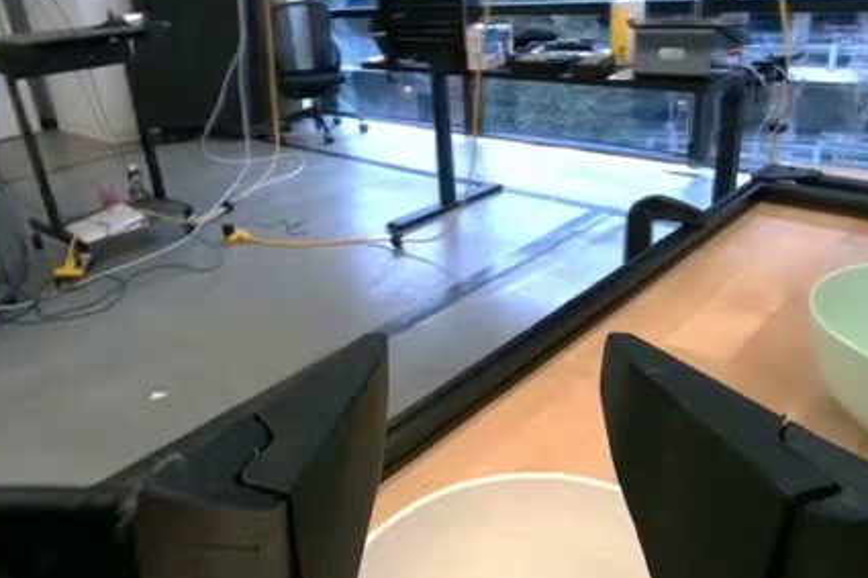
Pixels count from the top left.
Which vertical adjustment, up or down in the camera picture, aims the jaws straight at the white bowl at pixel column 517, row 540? In the picture, down.
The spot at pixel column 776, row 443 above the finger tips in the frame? No.
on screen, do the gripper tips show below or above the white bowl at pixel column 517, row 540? In the shot, the gripper tips are above the white bowl at pixel column 517, row 540.
